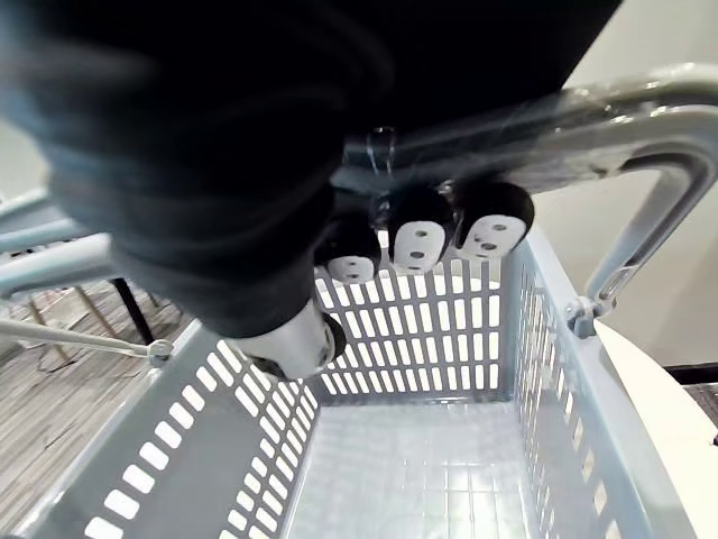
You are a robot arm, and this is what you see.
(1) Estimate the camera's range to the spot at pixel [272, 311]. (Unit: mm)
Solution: 76
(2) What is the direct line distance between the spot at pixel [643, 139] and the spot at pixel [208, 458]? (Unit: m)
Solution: 0.280
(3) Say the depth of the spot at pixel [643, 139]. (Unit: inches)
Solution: 2.4
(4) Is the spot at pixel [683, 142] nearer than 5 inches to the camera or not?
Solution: Yes.
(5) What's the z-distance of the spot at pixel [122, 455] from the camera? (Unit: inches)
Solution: 7.3
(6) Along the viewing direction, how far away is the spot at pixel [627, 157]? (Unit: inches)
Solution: 2.6
